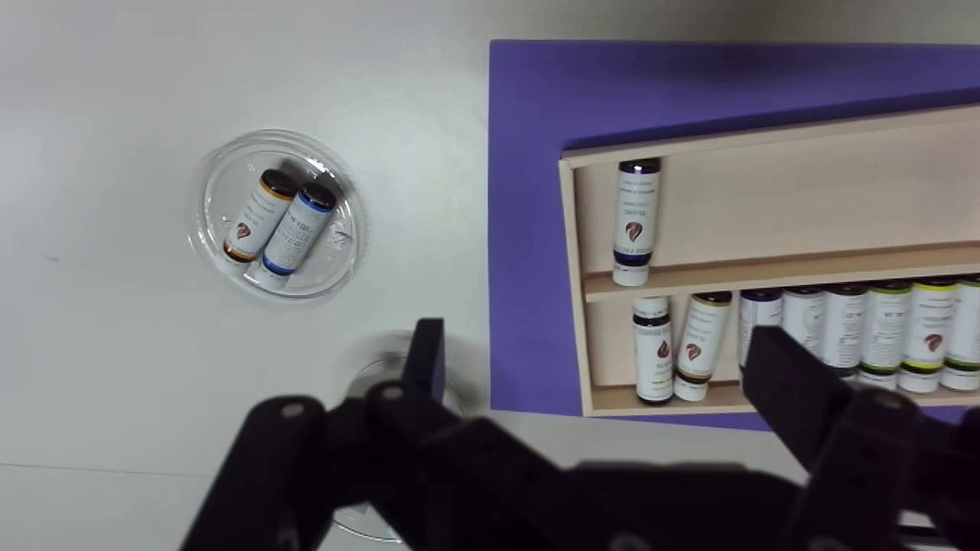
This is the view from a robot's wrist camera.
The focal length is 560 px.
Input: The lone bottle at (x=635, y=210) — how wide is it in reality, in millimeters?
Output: 23 millimeters
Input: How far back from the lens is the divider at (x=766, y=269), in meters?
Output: 0.347 meters
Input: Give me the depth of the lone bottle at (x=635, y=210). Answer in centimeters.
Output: 32.9 centimeters
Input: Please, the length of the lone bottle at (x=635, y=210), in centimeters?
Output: 7.9 centimeters
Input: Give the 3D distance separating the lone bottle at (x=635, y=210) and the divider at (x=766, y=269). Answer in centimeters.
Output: 9.4 centimeters
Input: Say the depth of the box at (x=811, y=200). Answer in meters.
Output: 0.338 meters
